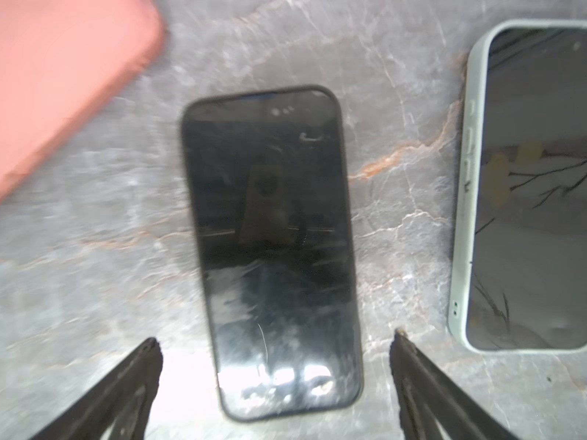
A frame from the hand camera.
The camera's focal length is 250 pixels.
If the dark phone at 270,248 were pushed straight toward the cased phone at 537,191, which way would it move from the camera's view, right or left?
right

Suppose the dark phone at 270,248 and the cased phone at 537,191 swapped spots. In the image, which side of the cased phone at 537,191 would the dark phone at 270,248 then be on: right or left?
right

